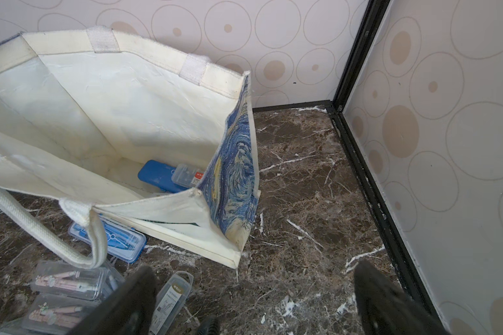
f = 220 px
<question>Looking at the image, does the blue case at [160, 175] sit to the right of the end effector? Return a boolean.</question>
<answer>false</answer>
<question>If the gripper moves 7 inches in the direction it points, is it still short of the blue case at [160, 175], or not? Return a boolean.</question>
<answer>true</answer>
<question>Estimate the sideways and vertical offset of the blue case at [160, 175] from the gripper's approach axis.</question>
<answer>left 8.2 inches, then down 6.6 inches</answer>
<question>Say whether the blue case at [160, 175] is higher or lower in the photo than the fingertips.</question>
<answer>higher</answer>
